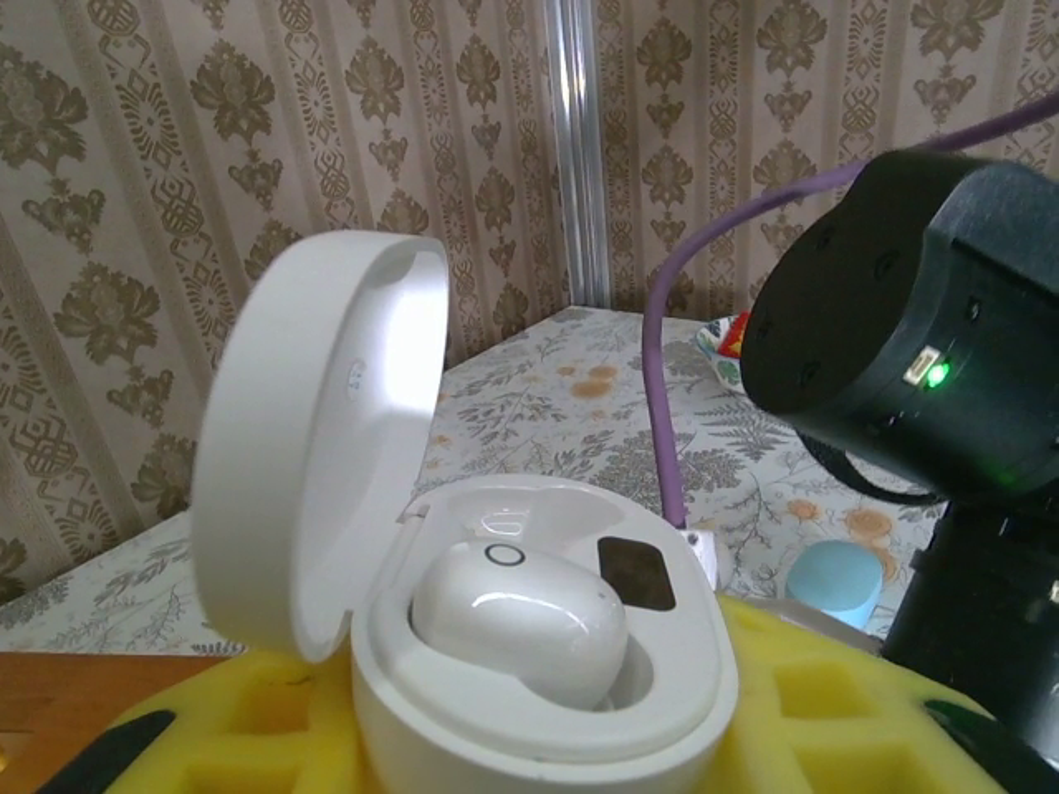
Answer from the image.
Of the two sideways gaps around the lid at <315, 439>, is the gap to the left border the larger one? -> No.
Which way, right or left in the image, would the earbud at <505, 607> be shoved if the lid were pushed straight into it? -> Right.
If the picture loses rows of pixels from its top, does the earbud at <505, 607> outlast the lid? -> Yes.
